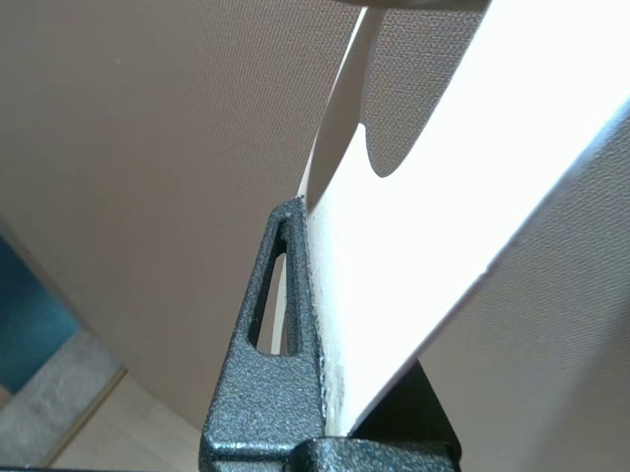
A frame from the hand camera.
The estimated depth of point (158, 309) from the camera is 54.9 centimeters.
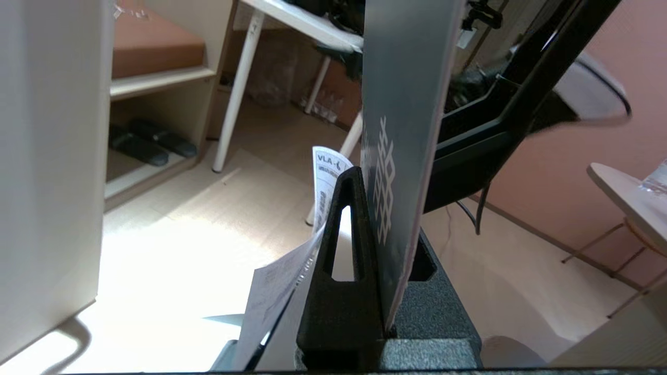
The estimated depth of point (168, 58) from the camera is 103.4 centimeters.
